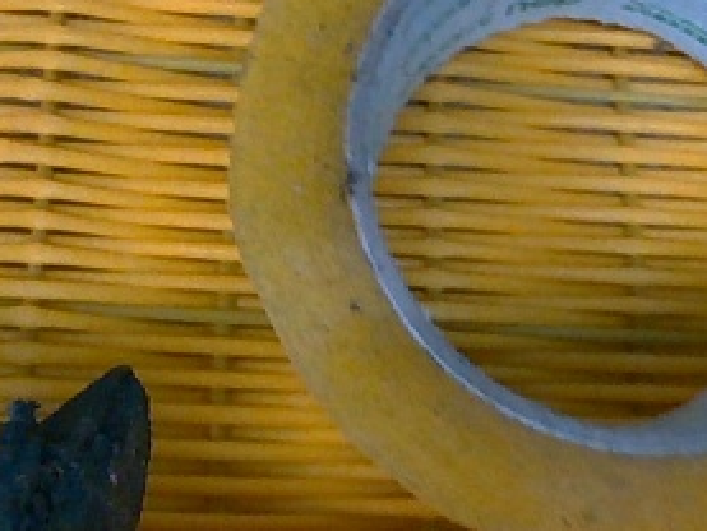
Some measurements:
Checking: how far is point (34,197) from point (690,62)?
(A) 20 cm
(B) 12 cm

B

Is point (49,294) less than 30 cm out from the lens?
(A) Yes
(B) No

A

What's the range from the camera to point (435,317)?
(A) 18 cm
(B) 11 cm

A

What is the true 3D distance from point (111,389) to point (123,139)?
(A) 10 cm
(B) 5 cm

A

